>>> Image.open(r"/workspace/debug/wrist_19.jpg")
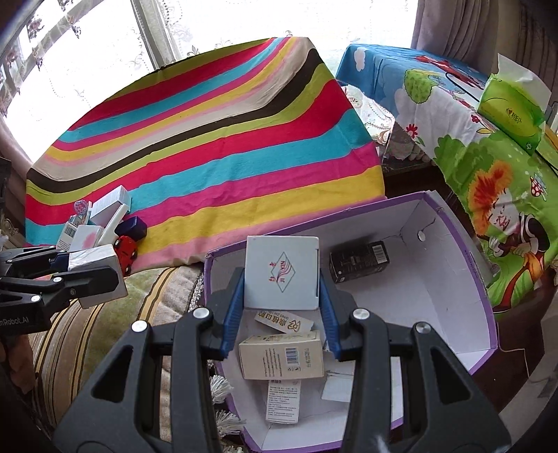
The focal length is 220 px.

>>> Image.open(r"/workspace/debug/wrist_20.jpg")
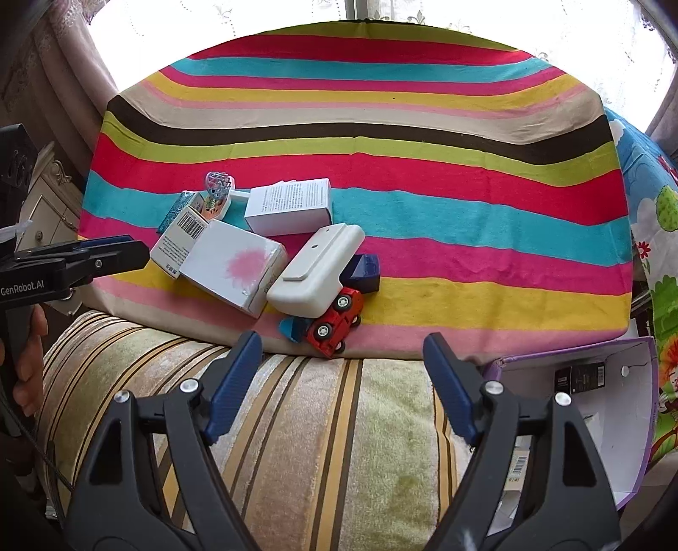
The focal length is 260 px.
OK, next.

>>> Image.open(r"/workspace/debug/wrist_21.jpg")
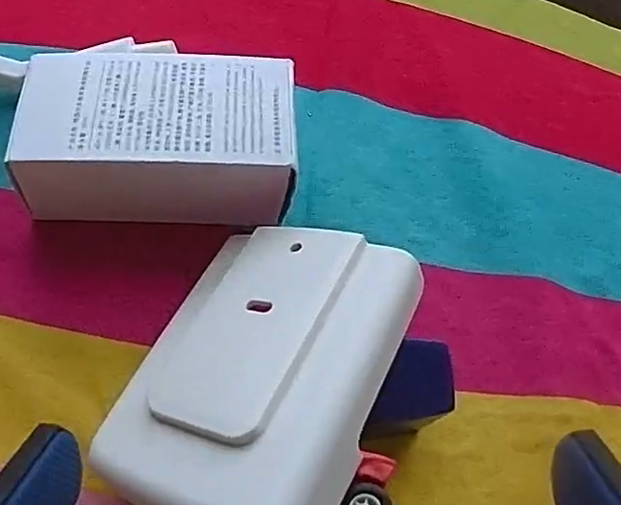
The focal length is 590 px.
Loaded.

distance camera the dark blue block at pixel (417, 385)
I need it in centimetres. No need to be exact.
The depth is 15 cm.

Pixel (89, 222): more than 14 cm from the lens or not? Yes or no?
yes

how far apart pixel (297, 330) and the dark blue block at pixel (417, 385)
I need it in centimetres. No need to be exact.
4 cm

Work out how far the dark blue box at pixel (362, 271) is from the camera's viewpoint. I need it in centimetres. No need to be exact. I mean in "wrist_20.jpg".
Around 21 cm.

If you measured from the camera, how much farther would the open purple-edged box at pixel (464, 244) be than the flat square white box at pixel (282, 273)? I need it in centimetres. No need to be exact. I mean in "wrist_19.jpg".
9 cm behind.

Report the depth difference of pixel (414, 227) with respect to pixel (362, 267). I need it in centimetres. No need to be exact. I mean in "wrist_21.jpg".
Pixel (414, 227) is farther by 6 cm.

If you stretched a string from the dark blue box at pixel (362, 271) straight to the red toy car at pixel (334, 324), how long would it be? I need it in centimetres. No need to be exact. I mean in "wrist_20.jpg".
That's roughly 5 cm.

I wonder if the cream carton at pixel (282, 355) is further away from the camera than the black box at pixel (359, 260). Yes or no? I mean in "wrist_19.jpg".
no

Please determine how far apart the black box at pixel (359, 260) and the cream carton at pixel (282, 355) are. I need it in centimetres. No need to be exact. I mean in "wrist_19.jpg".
Around 16 cm, point to point.

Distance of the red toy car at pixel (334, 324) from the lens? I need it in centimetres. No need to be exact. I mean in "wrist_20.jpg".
19 cm.

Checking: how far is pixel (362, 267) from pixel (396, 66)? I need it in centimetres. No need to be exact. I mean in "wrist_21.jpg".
It comes to 12 cm.

